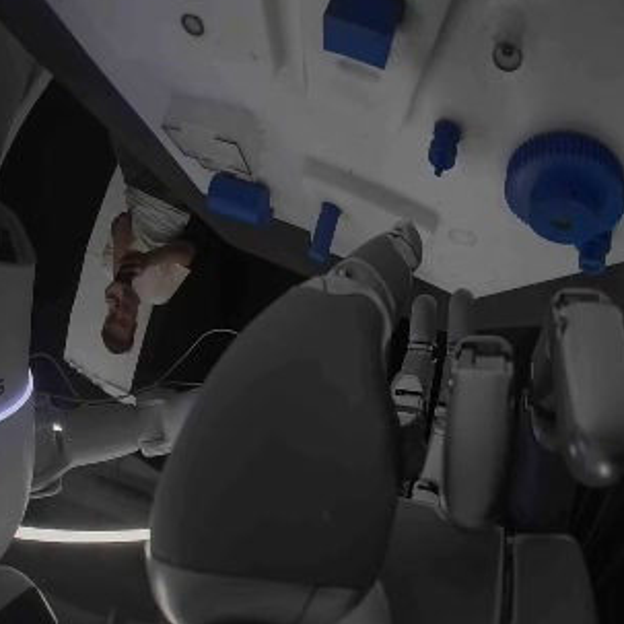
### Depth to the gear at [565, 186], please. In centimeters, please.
About 8.5 centimeters.

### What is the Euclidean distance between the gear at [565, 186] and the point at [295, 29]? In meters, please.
I'd say 0.133 meters.

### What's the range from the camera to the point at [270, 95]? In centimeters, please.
I'd say 14.9 centimeters.

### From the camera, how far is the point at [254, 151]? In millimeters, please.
Approximately 196 millimeters.

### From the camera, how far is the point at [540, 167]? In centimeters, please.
About 9.0 centimeters.

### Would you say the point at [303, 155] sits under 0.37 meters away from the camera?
Yes

